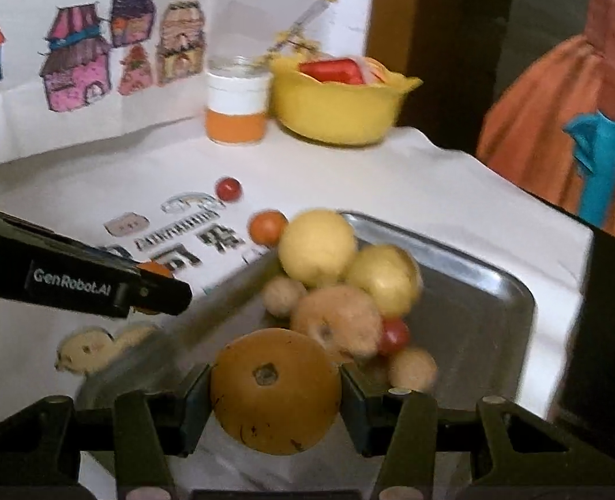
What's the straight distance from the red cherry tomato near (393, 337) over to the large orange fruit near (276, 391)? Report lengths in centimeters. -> About 14.6 centimetres.
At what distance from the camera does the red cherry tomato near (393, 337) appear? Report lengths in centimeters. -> About 25.1 centimetres.
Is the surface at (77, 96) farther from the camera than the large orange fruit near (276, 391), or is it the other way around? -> The surface at (77, 96).
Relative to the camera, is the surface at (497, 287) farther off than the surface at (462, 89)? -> No.
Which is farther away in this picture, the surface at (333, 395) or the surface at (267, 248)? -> The surface at (267, 248).
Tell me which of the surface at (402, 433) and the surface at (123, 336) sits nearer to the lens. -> The surface at (402, 433).
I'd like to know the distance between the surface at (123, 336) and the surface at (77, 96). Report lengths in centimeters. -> About 27.5 centimetres.
